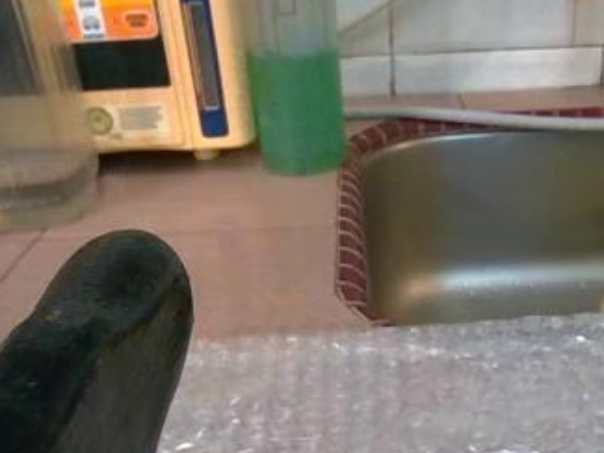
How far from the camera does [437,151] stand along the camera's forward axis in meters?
0.593

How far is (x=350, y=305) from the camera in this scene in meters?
0.358

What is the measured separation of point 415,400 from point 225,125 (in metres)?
0.291

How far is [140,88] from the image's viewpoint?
49.6 centimetres

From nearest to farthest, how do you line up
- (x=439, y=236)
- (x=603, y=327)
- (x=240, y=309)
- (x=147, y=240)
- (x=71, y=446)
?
(x=71, y=446)
(x=147, y=240)
(x=603, y=327)
(x=240, y=309)
(x=439, y=236)

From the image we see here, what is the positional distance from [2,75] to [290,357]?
0.263 m

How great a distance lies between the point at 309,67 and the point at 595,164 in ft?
0.870

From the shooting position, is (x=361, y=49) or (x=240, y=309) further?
(x=361, y=49)

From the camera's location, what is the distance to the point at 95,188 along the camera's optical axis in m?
0.494

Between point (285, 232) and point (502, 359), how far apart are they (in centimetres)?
18.7

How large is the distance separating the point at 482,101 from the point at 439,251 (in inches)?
5.40

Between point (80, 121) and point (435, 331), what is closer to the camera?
point (435, 331)

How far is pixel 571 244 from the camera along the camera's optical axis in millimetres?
623

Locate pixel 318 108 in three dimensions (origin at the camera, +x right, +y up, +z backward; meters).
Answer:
(0.011, 0.077, -0.495)

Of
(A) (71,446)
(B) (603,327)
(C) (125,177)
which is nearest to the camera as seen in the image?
(A) (71,446)

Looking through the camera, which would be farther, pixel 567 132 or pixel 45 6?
pixel 567 132

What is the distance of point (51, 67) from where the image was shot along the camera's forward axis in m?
0.469

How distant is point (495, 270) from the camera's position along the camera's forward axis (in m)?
0.631

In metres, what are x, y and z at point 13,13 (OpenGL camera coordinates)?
(-0.162, 0.120, -0.439)

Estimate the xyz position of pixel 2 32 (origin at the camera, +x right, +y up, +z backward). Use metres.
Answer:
(-0.167, 0.109, -0.438)

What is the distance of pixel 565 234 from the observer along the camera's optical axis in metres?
0.620

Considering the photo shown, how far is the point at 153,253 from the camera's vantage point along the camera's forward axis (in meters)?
0.098

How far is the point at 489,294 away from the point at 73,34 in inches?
14.79
